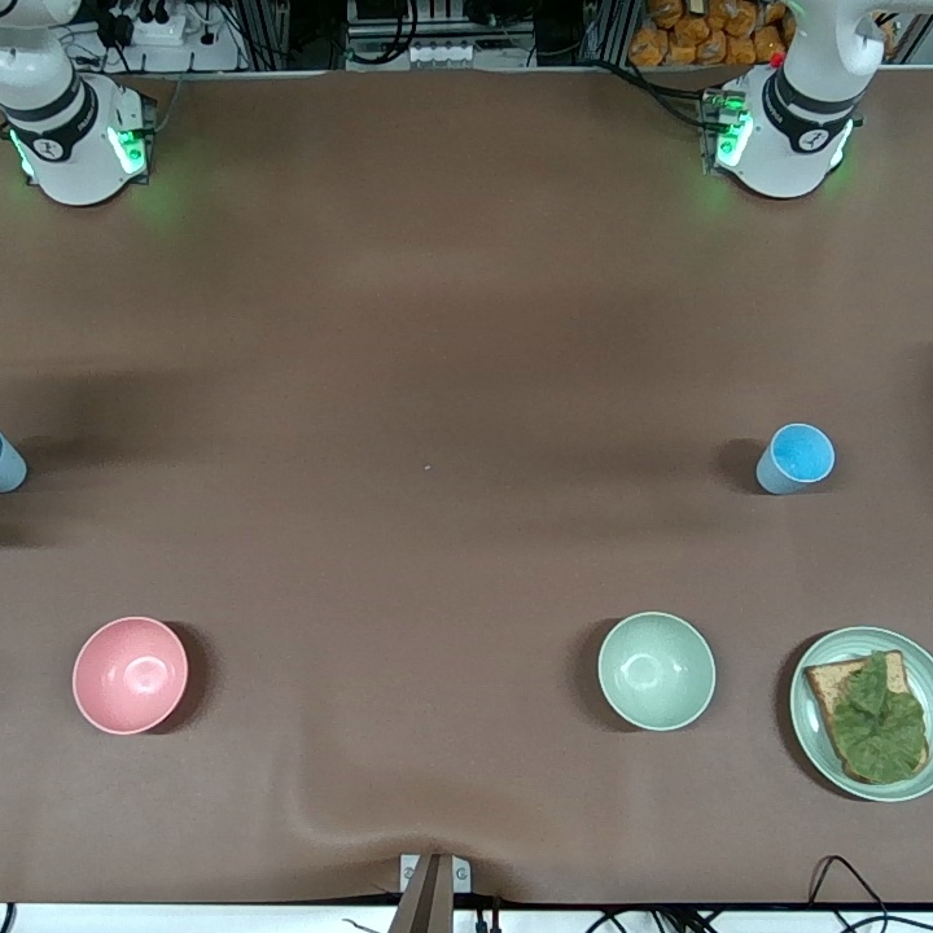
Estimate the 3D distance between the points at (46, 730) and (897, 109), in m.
1.503
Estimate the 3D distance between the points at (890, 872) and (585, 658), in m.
0.402
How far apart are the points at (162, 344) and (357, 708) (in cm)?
57.7
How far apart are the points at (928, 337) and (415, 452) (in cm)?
73.4
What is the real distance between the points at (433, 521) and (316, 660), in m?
0.228
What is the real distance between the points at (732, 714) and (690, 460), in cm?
32.3
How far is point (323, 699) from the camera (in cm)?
102.4
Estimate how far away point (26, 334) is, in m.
1.207
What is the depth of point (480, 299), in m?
1.208
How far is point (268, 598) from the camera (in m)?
1.072
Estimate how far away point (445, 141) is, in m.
1.292
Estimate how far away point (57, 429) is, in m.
1.154
